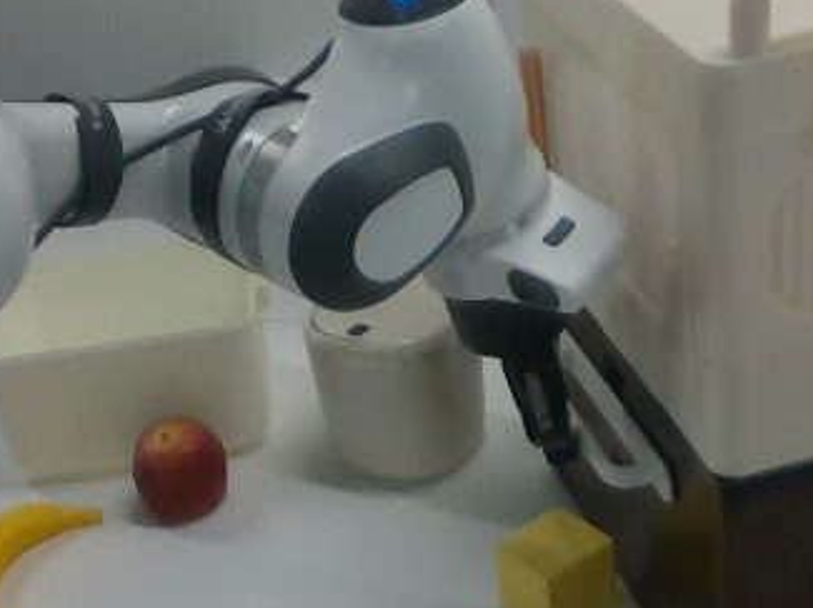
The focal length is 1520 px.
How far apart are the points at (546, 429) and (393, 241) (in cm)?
20.0
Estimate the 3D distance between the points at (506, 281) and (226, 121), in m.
0.175
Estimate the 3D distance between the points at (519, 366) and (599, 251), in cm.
10.8
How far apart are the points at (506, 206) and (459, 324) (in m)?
0.101
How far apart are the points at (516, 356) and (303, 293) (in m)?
0.178
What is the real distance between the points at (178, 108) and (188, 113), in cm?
0.6
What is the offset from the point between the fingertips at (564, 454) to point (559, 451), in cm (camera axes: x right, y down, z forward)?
-0.5, -0.2, -2.2
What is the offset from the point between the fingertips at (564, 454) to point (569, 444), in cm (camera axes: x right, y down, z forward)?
0.1, -0.7, -2.5
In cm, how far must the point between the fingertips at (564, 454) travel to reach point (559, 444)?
2.8
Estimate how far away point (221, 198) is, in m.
0.780
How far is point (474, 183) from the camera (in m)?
0.800
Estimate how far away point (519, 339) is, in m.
0.890
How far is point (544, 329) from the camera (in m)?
0.893
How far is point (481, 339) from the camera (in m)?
0.897
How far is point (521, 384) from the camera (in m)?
0.912
